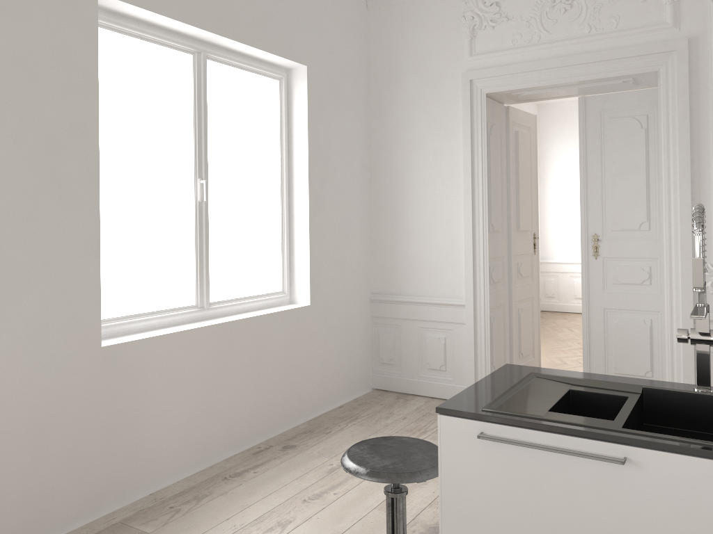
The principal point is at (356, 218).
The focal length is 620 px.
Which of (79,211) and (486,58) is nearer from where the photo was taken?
(79,211)

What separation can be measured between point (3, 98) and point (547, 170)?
834cm

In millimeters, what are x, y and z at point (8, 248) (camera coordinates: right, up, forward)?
(-1516, -134, 2678)

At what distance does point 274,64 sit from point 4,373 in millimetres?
2725

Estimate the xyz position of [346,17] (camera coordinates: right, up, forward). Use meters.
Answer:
(-0.08, 1.64, 5.02)

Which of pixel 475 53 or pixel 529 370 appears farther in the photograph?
pixel 475 53

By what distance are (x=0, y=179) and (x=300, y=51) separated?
2394mm

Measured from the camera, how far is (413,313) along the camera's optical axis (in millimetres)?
5054

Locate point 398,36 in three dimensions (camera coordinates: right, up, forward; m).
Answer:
(0.35, 1.52, 5.16)

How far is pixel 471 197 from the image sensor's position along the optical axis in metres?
4.77

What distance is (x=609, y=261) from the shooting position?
4817 millimetres

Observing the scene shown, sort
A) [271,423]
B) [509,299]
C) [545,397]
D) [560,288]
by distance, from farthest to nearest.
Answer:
[560,288]
[509,299]
[271,423]
[545,397]

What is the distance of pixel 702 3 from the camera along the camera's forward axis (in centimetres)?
398

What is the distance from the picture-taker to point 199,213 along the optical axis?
3.86 m

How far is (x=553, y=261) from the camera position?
957 cm

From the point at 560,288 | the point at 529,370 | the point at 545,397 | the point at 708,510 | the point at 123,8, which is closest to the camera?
the point at 708,510

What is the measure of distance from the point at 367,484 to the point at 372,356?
1962 mm

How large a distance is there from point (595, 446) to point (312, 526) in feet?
5.88

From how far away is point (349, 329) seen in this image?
498 centimetres

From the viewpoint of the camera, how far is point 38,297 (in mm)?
2791

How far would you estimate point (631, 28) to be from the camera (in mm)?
4195

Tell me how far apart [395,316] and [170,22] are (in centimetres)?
289

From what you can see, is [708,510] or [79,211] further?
[79,211]
